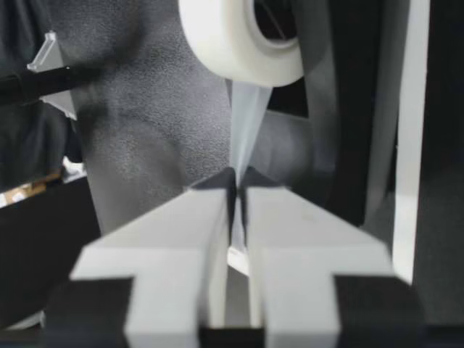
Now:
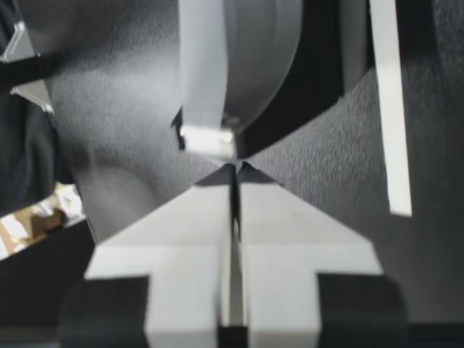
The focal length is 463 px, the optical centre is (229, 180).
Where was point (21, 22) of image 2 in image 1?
[52, 33]
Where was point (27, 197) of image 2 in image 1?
[34, 173]
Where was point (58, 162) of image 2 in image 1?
[68, 141]
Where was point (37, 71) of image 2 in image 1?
[64, 82]
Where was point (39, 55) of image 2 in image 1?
[68, 68]
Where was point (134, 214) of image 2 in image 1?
hidden
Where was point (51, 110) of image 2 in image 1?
[74, 118]
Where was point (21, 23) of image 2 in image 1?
[52, 34]
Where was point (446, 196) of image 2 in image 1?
[445, 314]
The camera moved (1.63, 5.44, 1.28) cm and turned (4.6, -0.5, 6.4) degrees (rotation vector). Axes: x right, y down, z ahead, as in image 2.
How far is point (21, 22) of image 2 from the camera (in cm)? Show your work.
Match in image 1: (52, 33)
Lens distortion: small
Without the rotation = (52, 33) rotated by (-4.6, 0.5, -6.4) degrees = (47, 93)
Parallax in y = 93 − 22 = 71 px
Pixels from centre = 93 − 180 = -87 px
Depth = (focal length × move down − pixels from centre × move ahead) / parallax = (463 × 5.44 − (-87) × 1.28) / 71 = (2518.72 − (-111.36)) / 71 = 2630.08 / 71 = 37.0 cm
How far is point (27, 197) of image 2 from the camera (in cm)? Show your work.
Match in image 1: (34, 173)
Lens distortion: small
Without the rotation = (34, 173) rotated by (-4.6, 0.5, -6.4) degrees = (40, 232)
Parallax in y = 232 − 197 = 35 px
Pixels from centre = 232 − 180 = 52 px
Depth = (focal length × move down − pixels from centre × move ahead) / parallax = (463 × 5.44 − 52 × 1.28) / 35 = (2518.72 − 66.56) / 35 = 2452.16 / 35 = 70.1 cm
